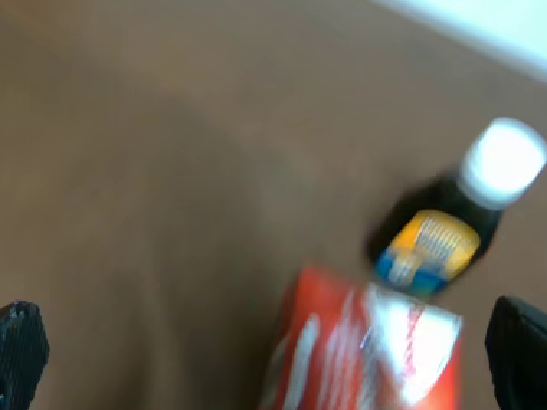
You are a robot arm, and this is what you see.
left or right from the gripper to the white cap at (505,158): right
fingertip distance (the bottle at (432,236)) (centimeters): 17.5
forward gripper travel left to the white cap at (505,158) (centimeters): 11.8
